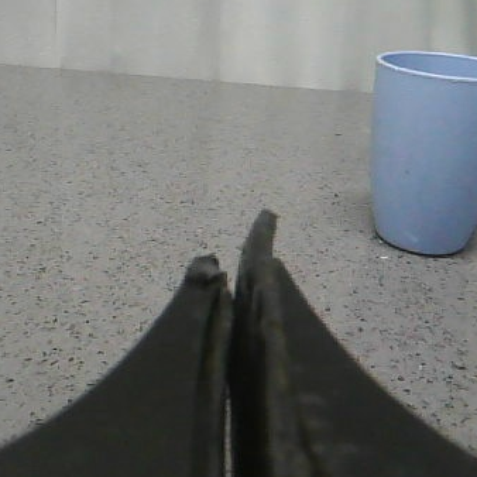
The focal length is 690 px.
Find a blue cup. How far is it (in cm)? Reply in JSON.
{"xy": [443, 151], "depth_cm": 36.4}
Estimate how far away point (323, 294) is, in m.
0.344
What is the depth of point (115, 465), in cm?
6.0
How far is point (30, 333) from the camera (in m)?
0.294
